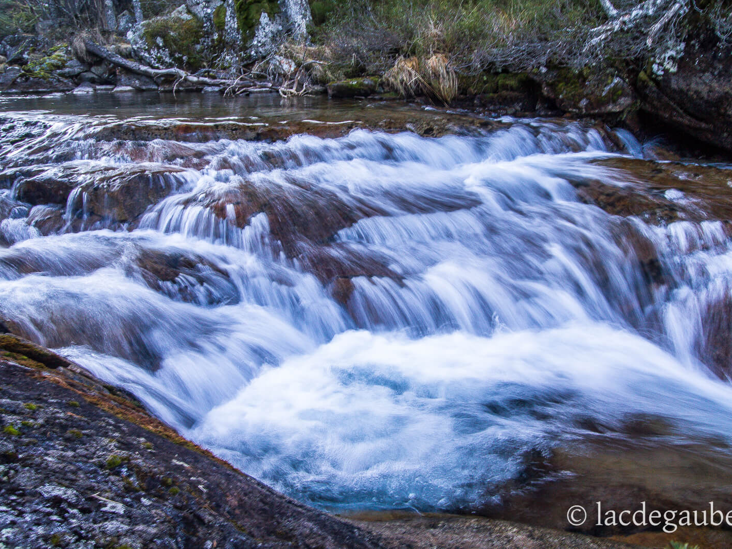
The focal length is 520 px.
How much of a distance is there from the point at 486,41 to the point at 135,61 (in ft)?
37.4

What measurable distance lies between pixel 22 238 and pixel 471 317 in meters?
4.60

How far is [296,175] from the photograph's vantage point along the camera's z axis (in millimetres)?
6636

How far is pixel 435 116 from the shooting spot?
8893 mm

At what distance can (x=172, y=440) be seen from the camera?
1763mm

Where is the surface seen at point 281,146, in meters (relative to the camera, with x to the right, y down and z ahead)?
(-1.19, -1.80, 7.36)

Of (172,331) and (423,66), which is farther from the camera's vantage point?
(423,66)

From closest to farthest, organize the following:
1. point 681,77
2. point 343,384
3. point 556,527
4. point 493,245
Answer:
point 556,527 < point 343,384 < point 493,245 < point 681,77

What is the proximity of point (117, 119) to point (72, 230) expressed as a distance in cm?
384

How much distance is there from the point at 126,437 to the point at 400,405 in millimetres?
2285

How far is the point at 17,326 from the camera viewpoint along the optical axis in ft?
10.7

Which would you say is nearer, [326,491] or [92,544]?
[92,544]

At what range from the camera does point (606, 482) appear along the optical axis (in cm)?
245

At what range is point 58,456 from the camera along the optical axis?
4.10 ft

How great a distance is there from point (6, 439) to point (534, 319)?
4.16 metres

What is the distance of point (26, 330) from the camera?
11.0ft

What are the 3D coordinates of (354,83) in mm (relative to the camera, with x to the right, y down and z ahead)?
(-247, -4224, 11542)

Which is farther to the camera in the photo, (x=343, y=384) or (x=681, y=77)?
(x=681, y=77)

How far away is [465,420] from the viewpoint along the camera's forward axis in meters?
3.35

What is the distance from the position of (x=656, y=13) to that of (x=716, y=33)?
130cm

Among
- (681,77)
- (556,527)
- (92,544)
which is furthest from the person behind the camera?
(681,77)

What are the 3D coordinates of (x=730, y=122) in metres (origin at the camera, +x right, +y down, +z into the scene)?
(4.80, -2.00, 6.82)

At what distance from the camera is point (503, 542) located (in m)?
1.77
